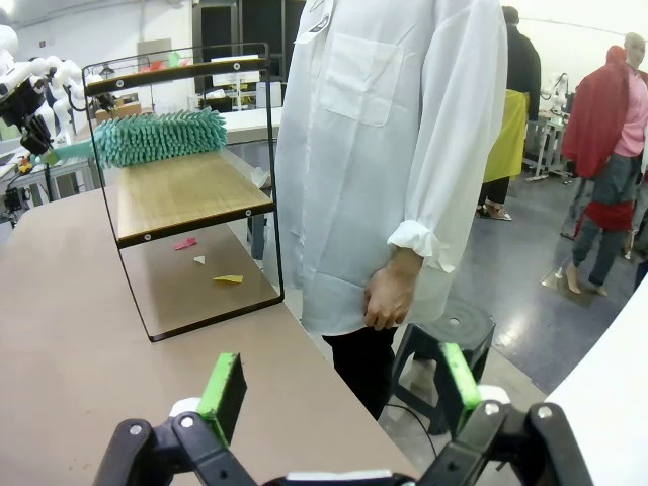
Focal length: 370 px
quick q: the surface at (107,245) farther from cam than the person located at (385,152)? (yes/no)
yes

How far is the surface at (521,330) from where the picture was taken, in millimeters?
1642 millimeters

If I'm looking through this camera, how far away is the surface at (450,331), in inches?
44.6 inches

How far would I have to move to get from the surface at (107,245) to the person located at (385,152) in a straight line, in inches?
23.7 inches

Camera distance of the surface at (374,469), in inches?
12.4 inches

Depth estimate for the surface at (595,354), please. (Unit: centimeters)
42.0 centimeters

